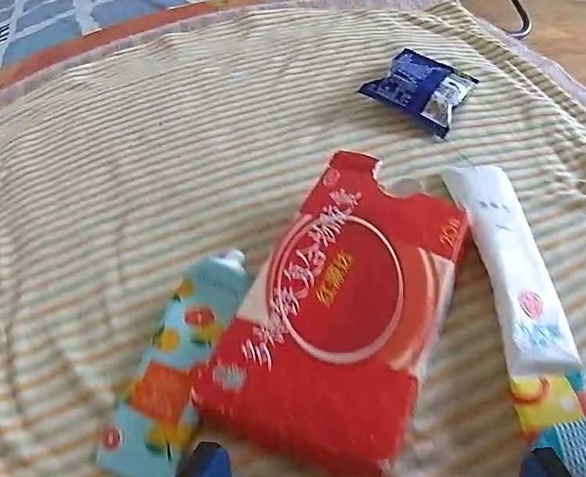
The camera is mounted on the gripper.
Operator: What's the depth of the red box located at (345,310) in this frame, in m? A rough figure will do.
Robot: The red box located at (345,310) lies at roughly 0.18 m from the camera.
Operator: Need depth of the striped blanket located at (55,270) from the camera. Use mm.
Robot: The distance from the camera to the striped blanket located at (55,270) is 234 mm.
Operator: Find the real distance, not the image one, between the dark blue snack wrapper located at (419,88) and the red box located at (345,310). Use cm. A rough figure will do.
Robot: Going straight from the dark blue snack wrapper located at (419,88) to the red box located at (345,310) covers 19 cm.
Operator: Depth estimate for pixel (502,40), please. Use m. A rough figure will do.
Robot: Seen from the camera, pixel (502,40) lies at a depth of 0.44 m.
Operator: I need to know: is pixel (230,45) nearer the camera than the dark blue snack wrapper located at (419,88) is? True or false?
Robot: false
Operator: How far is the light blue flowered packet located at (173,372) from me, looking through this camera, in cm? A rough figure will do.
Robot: Along the camera's viewing axis, the light blue flowered packet located at (173,372) is 18 cm out.
